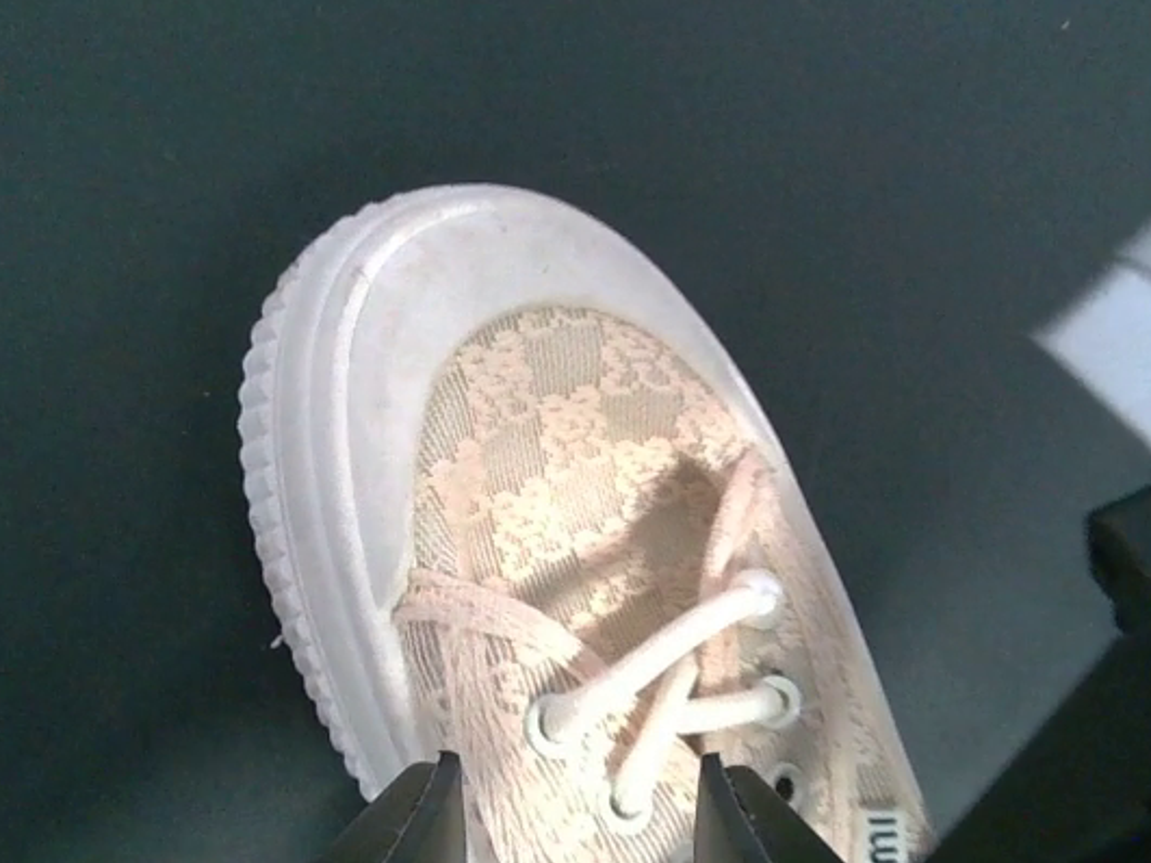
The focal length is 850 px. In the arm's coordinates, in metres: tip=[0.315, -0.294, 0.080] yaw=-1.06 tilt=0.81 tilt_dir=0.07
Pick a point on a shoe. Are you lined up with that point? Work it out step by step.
Shoe: at (545, 560)
Going straight down, the gripper lands at: (507, 796)
Gap right in the image ≈ 0.012 m
Gap up in the image ≈ 0.037 m
Image right, in the arm's axes = (cos(yaw), sin(yaw)) = (cos(-1.06), sin(-1.06)) = (0.489, -0.872)
Image up, in the arm's axes = (-sin(yaw), cos(yaw)) = (0.872, 0.489)
Move = gap right · image right + gap up · image up = 0.012 · (0.489, -0.872) + 0.037 · (0.872, 0.489) = (0.038, 0.008) m
Goal = tip + move = (0.315, -0.294) + (0.038, 0.008) = (0.353, -0.286) m
Distance to move = √(0.038² + 0.008²) = 0.039 m
Lined up (within 0.02 m)? 0.039 ≥ 0.02, so no
